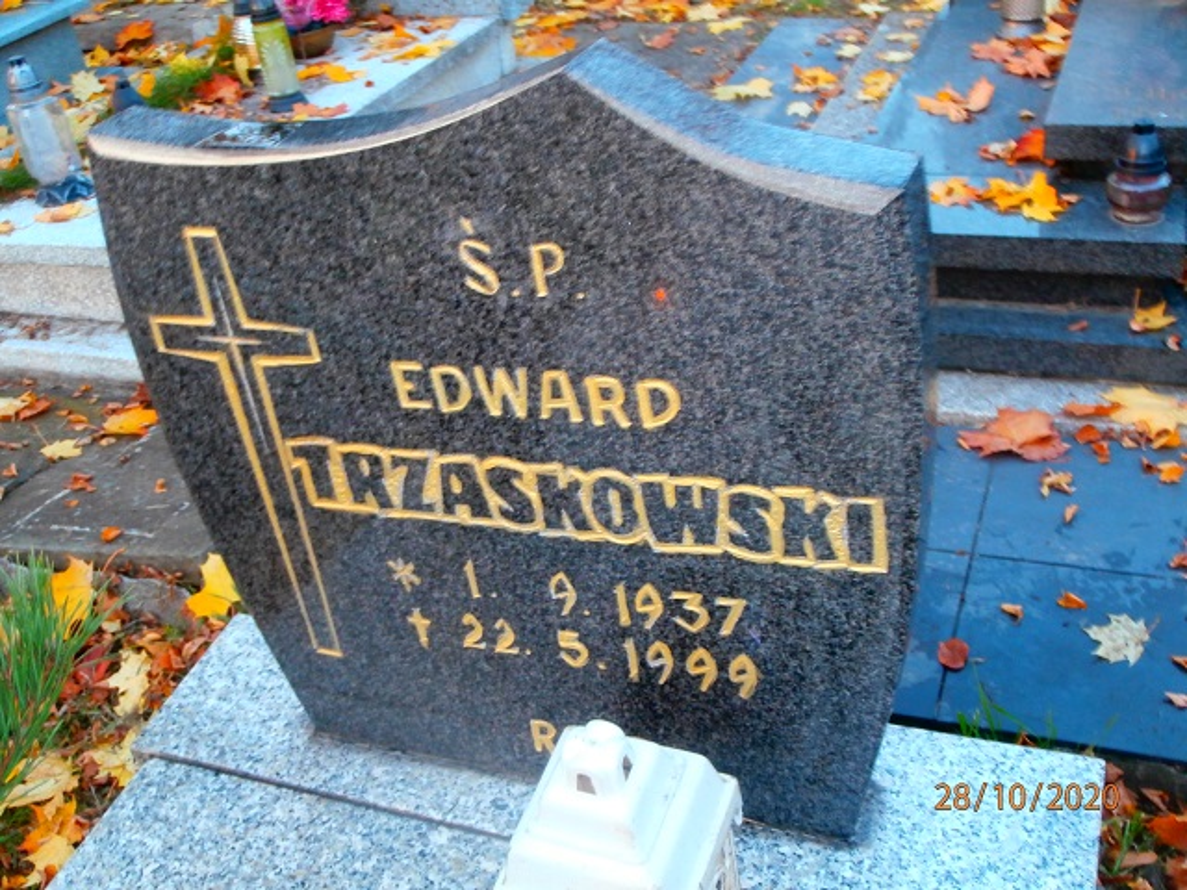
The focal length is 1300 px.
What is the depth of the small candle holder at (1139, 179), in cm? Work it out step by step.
Edge pixels: (1139, 122), (1138, 224)
Actual span ≈ 15.7 cm
Apparent span = √((1139 - 1138)² + (224 - 122)²) = 102 px
Distance from the camera = focal length · actual span / apparent span = 1300 · 15.7 / 102 = 200.1 cm
